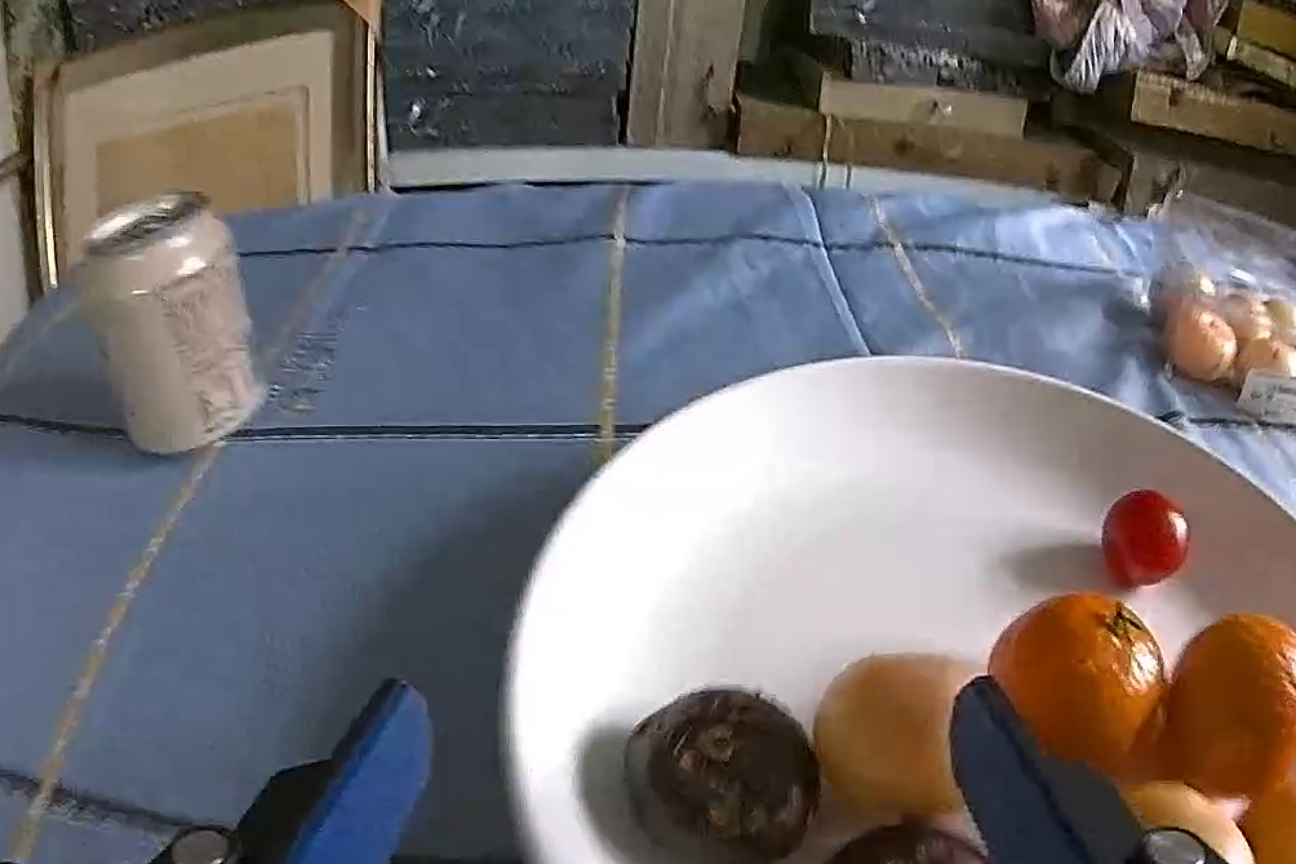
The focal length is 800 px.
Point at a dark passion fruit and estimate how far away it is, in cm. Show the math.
Pixel: (720, 772)
Edge pixels: (626, 780), (819, 780)
Apparent size = 819 - 626 = 193 px
Real size ≈ 4.0 cm
Depth = focal length · real size / apparent size = 800 · 4.0 / 193 = 16.6 cm
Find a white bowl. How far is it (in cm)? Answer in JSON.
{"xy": [820, 515], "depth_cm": 24.5}
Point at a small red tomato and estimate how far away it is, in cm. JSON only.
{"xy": [1143, 527], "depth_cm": 21.9}
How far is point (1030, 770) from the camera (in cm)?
8.6
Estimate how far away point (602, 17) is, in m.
1.052
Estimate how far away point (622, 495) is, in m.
0.213
